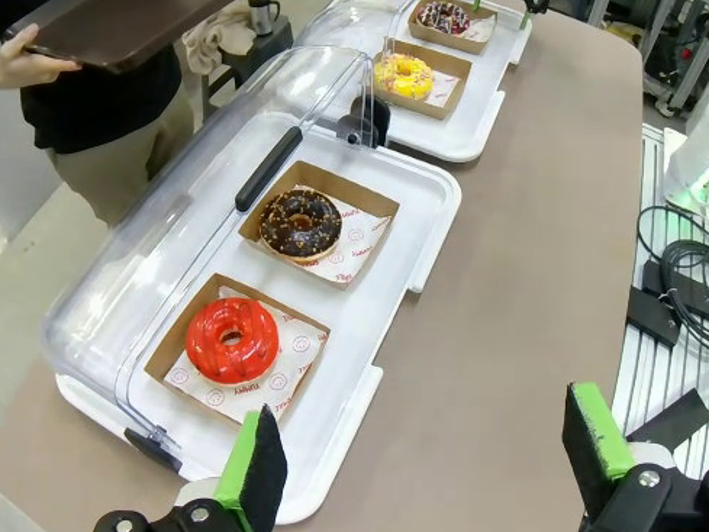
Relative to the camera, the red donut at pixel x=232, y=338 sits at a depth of 51.1 centimeters.
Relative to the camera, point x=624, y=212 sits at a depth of 67.0 centimeters.
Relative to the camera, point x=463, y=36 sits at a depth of 81.4 centimeters.
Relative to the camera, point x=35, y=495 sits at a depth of 42.6 centimeters.
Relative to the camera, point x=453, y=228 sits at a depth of 63.4 centimeters.
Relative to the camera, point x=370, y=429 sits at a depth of 49.6 centimeters.
